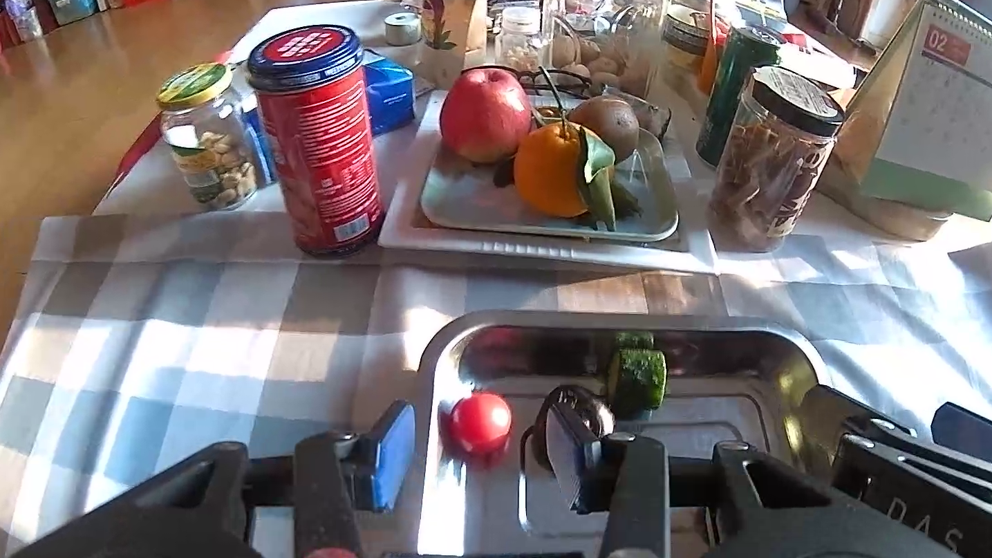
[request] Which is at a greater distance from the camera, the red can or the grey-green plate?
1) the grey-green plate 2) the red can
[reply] 1)
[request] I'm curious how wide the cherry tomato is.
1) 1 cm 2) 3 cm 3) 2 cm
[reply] 2)
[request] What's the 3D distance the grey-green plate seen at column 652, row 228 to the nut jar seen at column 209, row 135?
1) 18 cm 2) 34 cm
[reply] 2)
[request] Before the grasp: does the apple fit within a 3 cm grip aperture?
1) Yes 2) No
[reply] 2)
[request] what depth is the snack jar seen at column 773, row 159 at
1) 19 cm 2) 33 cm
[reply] 2)
